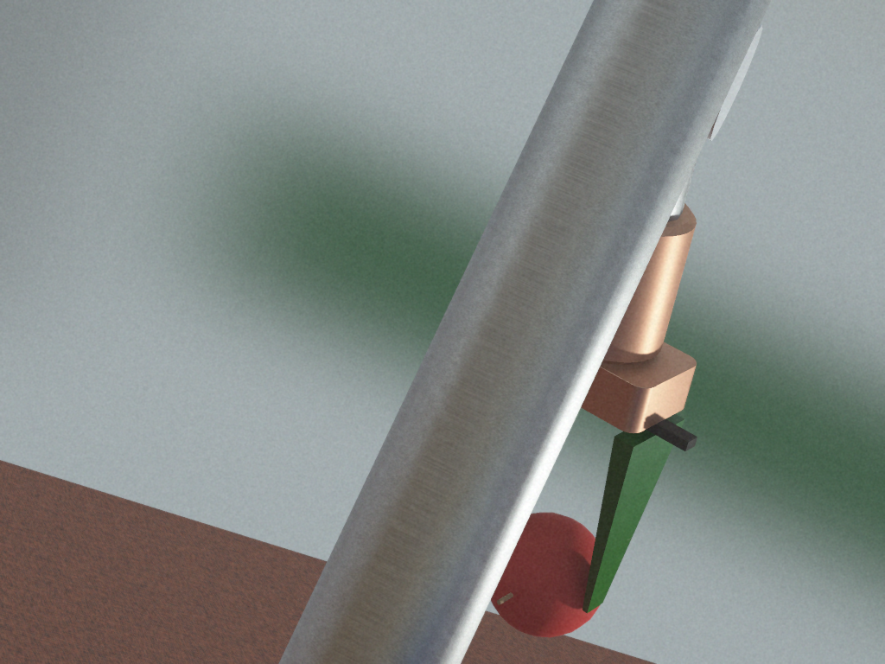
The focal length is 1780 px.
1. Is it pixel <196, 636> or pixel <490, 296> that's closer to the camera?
pixel <490, 296>
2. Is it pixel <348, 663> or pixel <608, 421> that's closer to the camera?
pixel <348, 663>
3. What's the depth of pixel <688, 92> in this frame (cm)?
43.5
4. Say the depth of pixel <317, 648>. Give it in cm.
42.9
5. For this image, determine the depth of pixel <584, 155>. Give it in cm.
43.2
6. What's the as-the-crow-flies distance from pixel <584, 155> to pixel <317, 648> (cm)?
13.5
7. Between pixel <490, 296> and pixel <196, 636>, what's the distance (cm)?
373.4
